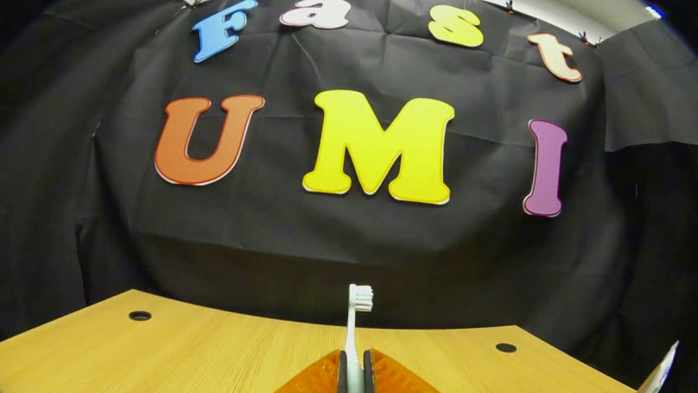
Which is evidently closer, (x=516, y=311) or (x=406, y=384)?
(x=406, y=384)

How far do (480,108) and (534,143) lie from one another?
175mm

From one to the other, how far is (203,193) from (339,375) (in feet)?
1.970

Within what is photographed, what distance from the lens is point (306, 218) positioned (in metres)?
0.585

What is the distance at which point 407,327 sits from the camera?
0.575 meters

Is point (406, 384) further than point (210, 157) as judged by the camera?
No

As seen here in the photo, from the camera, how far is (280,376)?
0.326 m

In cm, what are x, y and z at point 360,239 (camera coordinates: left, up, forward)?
(-2.5, -10.3, 57.6)

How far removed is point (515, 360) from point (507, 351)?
4.5 centimetres

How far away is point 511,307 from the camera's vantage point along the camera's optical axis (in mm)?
588

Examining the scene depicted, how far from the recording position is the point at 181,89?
2.103 feet

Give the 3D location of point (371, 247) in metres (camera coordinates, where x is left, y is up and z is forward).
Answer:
(-0.047, -0.122, 0.574)

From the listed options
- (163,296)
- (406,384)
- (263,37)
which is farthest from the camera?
(263,37)

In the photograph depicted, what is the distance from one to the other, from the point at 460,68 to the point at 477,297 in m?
0.705

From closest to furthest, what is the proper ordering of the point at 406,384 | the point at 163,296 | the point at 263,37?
the point at 406,384, the point at 163,296, the point at 263,37

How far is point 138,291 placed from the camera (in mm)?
544

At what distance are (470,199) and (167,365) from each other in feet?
2.313

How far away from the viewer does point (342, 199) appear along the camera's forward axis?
59.5 centimetres

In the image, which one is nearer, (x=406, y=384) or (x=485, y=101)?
(x=406, y=384)

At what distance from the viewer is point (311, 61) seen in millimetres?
662

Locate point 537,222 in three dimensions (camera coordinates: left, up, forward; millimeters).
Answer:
(-485, -56, 591)

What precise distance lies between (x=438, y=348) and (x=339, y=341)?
0.689 feet

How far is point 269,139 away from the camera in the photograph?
62.1 centimetres
